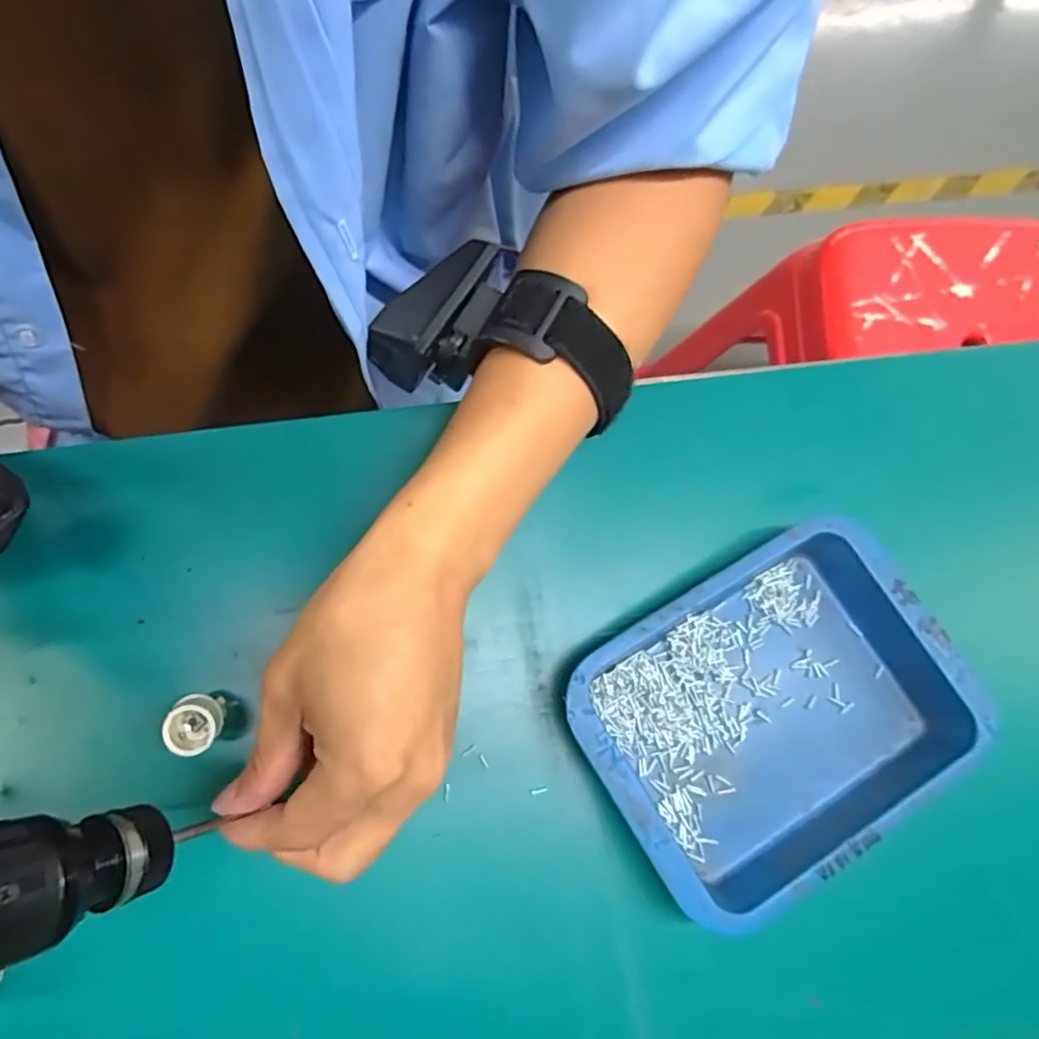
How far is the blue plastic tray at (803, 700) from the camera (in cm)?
28.0
